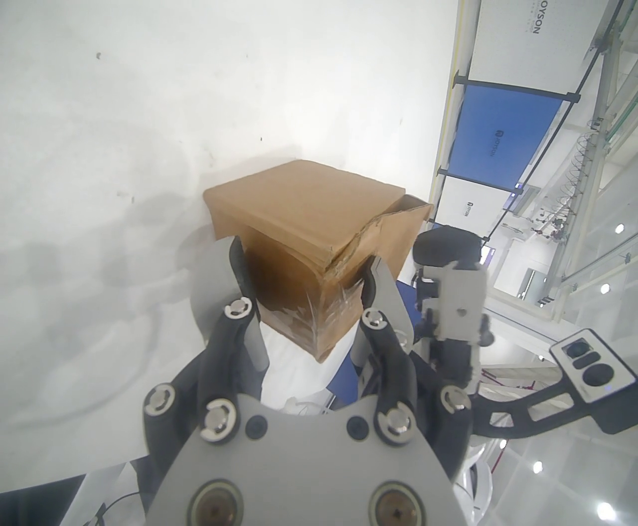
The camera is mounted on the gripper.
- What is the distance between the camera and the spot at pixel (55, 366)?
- The camera sees the spot at pixel (55, 366) at a depth of 97 mm.
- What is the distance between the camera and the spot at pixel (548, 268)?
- The camera sees the spot at pixel (548, 268) at a depth of 4996 mm.
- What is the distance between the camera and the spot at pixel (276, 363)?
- The camera sees the spot at pixel (276, 363) at a depth of 296 mm.
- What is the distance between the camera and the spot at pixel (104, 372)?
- The camera sees the spot at pixel (104, 372) at a depth of 118 mm.
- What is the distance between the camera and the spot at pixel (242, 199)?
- The camera sees the spot at pixel (242, 199) at a depth of 118 mm.
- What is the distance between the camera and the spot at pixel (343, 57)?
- The camera sees the spot at pixel (343, 57) at a depth of 162 mm.
